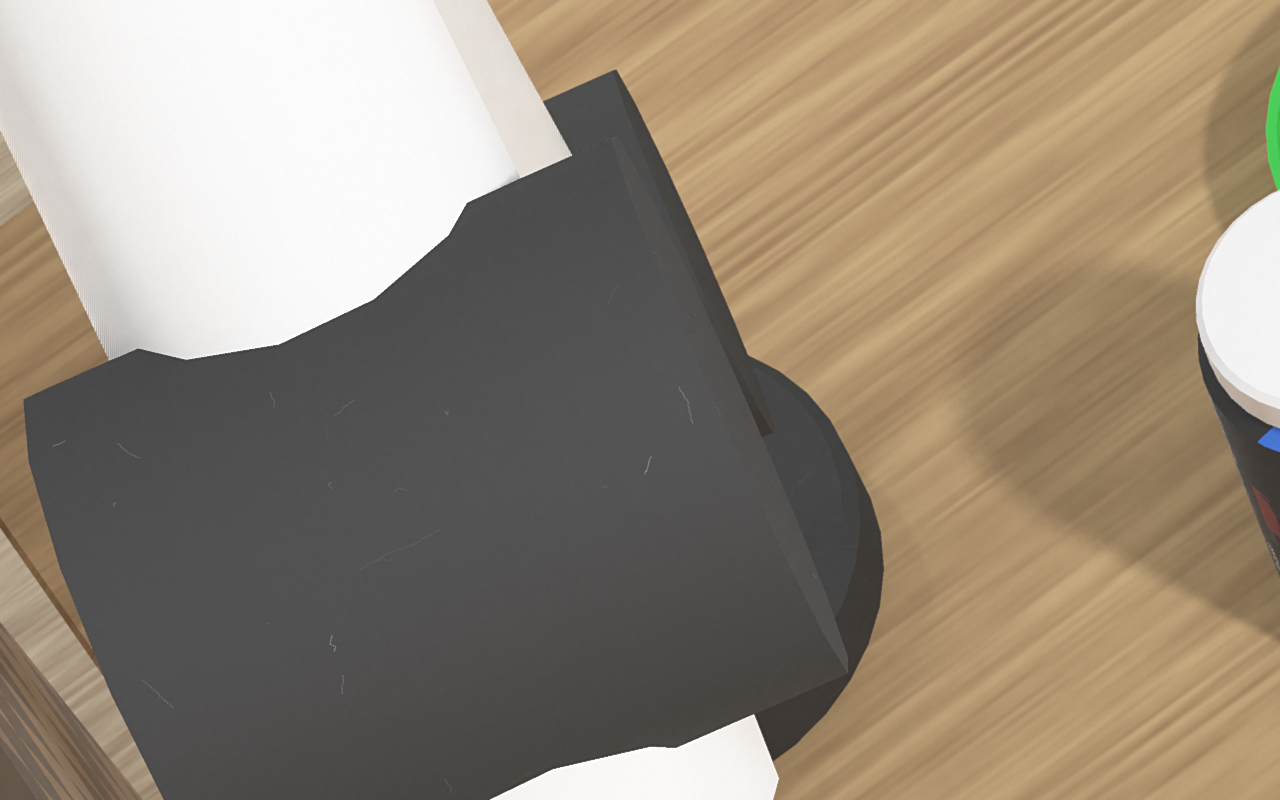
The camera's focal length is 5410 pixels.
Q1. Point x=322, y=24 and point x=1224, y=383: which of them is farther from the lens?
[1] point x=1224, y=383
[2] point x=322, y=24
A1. 1

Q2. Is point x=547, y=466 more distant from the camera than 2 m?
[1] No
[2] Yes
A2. 1

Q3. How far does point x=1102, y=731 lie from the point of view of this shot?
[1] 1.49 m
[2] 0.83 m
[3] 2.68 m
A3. 1

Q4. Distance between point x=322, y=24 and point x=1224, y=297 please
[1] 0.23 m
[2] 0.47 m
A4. 2

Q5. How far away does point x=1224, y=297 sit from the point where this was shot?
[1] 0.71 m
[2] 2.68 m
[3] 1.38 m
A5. 3

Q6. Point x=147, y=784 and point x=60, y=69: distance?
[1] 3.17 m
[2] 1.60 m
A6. 2

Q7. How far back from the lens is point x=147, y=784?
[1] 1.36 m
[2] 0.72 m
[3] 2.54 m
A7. 3

